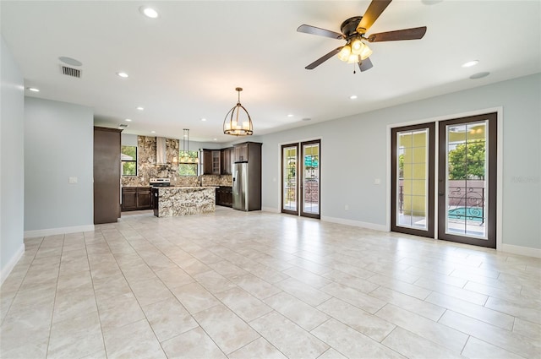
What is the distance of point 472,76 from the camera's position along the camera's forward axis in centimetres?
377

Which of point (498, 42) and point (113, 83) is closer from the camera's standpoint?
point (498, 42)

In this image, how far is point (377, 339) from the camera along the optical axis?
183 centimetres

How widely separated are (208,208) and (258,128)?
10.7 ft

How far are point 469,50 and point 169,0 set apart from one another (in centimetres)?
352

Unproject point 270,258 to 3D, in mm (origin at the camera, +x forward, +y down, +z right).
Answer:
(3592, 1199, -6)

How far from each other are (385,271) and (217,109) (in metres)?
4.67

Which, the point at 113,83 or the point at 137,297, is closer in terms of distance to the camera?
the point at 137,297

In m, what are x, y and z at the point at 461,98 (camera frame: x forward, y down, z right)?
(4.41, -1.50, 3.55)

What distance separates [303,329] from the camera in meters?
1.95

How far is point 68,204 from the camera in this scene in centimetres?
512

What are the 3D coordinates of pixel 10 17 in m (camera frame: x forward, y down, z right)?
(2.42, -1.65, -2.64)

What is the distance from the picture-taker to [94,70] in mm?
3568

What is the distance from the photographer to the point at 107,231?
542 centimetres

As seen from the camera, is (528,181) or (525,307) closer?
(525,307)

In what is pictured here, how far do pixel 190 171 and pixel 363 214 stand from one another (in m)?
7.73

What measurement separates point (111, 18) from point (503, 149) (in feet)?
19.1

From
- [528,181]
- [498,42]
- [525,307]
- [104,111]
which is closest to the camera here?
[525,307]

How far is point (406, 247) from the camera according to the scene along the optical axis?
4.19 metres

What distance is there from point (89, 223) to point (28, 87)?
9.44ft

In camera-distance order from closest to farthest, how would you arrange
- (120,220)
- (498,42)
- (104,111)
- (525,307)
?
(525,307) < (498,42) < (104,111) < (120,220)

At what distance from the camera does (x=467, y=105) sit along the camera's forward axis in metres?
4.34

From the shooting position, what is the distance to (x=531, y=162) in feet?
12.3
